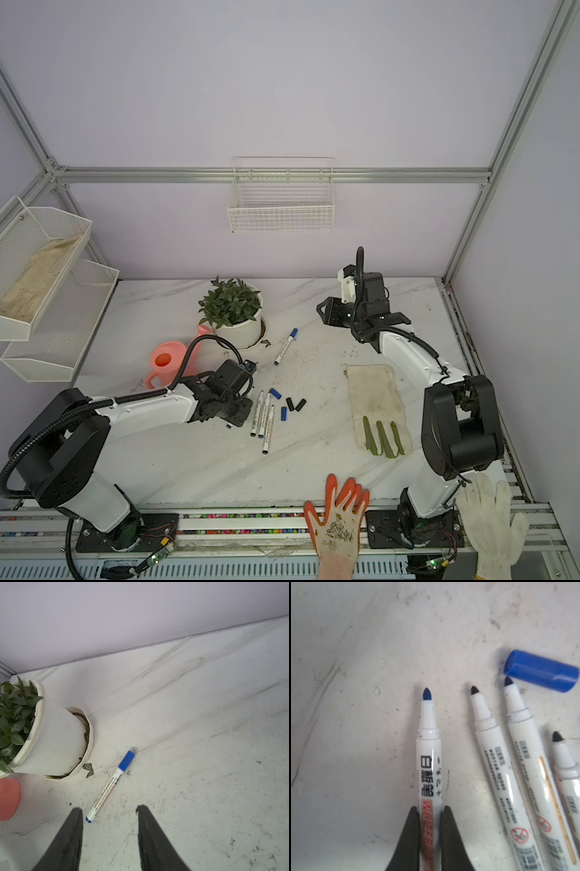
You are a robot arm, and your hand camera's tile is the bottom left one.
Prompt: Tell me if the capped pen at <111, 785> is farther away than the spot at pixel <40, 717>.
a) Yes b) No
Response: a)

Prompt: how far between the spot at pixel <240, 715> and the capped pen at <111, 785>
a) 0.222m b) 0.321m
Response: a)

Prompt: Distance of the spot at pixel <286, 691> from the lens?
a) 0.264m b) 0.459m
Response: a)

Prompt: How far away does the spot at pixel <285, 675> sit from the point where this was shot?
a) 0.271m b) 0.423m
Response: a)

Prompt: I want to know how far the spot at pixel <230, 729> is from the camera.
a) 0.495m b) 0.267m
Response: b)

